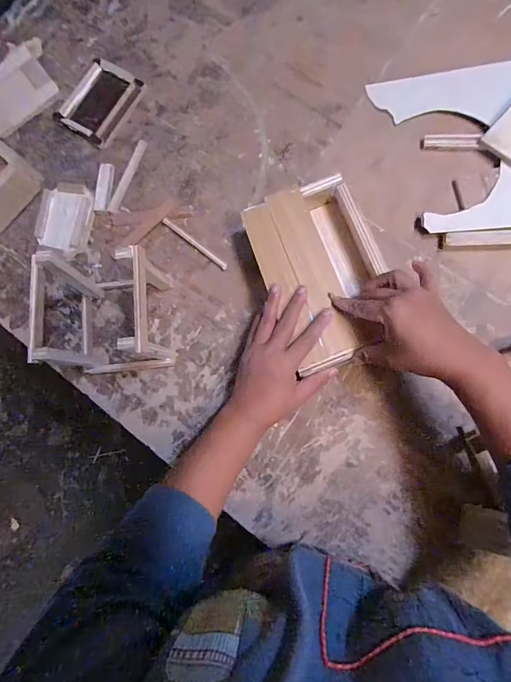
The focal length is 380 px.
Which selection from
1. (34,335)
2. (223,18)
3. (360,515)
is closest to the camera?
(34,335)

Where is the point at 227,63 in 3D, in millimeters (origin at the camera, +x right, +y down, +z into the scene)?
(-42, -415, 559)

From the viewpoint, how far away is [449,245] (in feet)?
1.57

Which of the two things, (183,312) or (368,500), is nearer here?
(368,500)

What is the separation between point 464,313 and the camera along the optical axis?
46.8 cm

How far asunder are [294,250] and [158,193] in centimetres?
23.2

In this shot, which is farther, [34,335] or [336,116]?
[336,116]

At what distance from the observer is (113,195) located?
1.792 ft

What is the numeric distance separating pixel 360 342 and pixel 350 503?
0.20 meters

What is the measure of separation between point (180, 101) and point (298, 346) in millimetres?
421

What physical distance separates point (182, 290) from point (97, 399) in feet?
0.62

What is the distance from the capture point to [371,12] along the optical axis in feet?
1.78

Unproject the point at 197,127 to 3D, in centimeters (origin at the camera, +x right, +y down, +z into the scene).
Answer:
(-8.6, -31.6, 55.3)

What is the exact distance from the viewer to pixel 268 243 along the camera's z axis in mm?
457

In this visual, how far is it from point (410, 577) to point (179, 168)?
61.5 centimetres

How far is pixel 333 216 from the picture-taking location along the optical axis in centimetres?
49.3

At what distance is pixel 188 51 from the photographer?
56.9cm

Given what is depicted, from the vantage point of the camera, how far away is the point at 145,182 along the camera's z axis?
54.9 cm

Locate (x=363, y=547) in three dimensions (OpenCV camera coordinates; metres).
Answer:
(0.129, 0.246, 0.448)

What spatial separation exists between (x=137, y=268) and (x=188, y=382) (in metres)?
0.17

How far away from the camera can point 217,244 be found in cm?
52.2

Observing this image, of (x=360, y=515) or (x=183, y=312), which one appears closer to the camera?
(x=360, y=515)

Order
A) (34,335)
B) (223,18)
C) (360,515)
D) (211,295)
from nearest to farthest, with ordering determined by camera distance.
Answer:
(34,335) → (360,515) → (211,295) → (223,18)
